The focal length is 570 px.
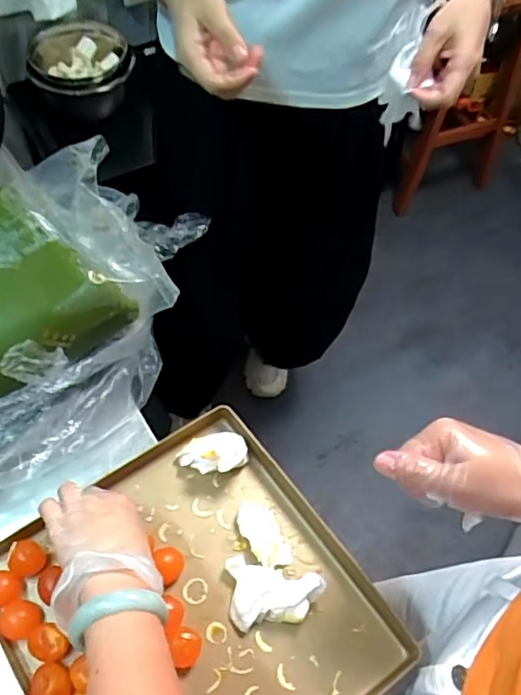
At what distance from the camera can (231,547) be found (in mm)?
505

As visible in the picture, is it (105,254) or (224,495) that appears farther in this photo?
(105,254)

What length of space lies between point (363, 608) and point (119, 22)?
1.882 metres

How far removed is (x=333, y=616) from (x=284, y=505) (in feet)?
0.348

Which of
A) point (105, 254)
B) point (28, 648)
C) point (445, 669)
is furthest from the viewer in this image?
point (105, 254)

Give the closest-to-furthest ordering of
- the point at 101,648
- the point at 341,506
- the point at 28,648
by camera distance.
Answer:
1. the point at 101,648
2. the point at 28,648
3. the point at 341,506

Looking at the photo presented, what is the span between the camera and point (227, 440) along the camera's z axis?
1.750 ft

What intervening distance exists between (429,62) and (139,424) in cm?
70.4

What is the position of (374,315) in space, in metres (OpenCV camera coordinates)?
(0.347, -0.088, 1.821)

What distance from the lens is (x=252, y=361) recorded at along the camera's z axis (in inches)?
59.95

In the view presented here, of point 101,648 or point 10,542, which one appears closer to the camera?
point 101,648

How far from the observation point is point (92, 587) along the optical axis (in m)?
0.353

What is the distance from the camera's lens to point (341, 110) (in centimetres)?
79.9

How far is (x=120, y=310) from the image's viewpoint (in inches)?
20.01

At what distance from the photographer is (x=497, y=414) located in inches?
65.92

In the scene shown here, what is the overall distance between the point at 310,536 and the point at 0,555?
28.2 centimetres

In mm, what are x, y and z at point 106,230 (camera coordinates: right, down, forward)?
(-144, -106, 528)

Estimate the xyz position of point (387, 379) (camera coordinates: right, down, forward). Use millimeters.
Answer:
(363, 103, 1696)

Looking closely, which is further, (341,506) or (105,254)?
(341,506)

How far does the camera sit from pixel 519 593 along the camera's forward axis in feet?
1.295

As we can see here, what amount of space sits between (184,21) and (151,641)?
539 mm

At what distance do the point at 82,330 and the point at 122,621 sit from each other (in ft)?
0.871

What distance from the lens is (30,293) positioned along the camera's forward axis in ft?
1.613
